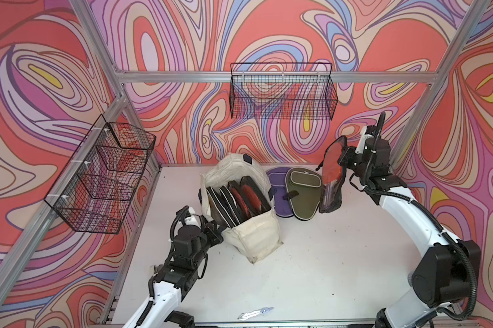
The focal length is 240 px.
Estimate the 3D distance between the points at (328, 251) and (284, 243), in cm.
16.5
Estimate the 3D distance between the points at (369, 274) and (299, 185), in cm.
44.7
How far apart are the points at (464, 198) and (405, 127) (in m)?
0.424
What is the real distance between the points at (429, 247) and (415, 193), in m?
0.720
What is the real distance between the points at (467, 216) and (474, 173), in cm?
14.2
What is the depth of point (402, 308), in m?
0.596
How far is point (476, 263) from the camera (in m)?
0.454
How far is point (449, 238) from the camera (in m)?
0.463
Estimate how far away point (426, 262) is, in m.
0.470
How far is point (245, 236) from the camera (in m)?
0.760
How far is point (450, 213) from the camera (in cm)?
87.4
